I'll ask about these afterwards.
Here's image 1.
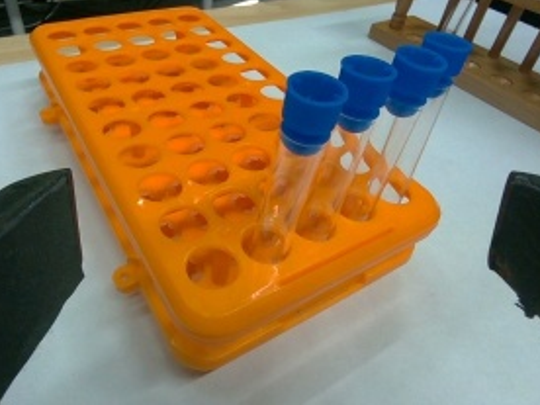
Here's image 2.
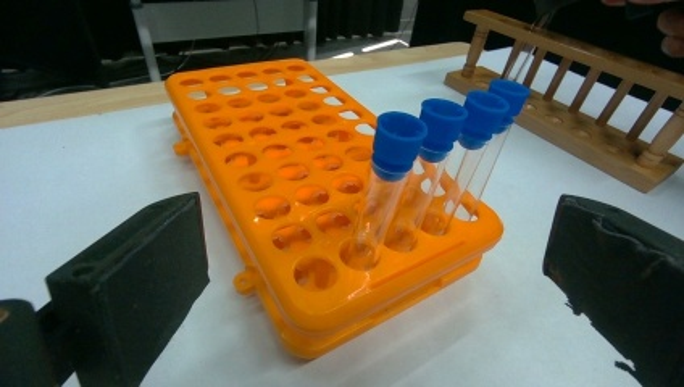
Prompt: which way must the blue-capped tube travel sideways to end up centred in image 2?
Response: Left.

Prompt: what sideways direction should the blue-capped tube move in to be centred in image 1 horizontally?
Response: Left.

